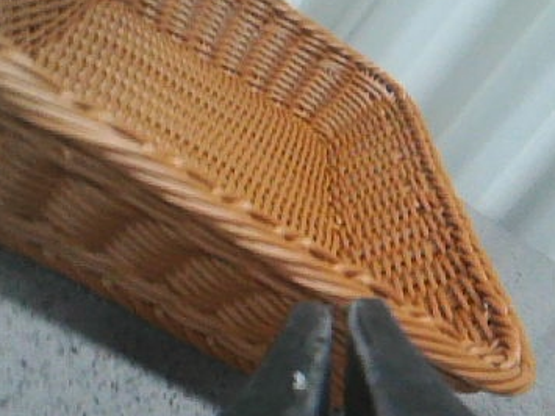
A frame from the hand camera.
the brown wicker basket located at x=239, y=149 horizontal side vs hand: Left.
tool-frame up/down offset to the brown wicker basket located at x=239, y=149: 6 centimetres down.
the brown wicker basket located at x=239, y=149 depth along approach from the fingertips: 29 centimetres.
